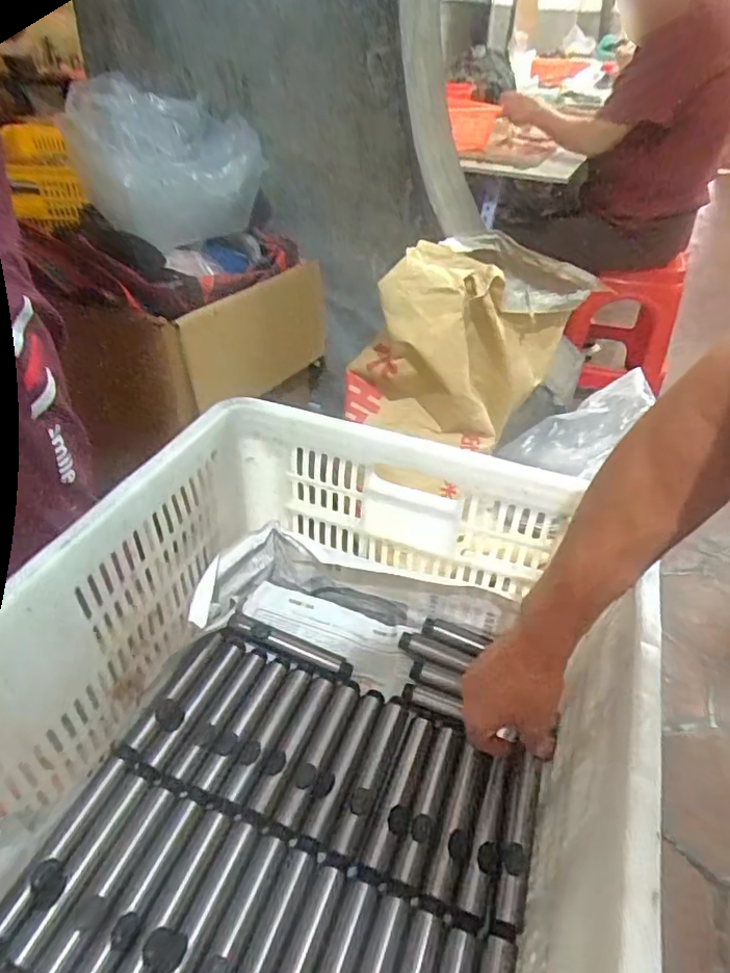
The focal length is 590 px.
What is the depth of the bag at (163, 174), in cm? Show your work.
Endpoints: (59, 124), (258, 192)
Physical size ≈ 37.5 cm
Apparent size = √((258 - 59)² + (192 - 124)²) = 210 px
Distance = focal length · physical size / apparent size = 590 · 37.5 / 210 = 105.4 cm
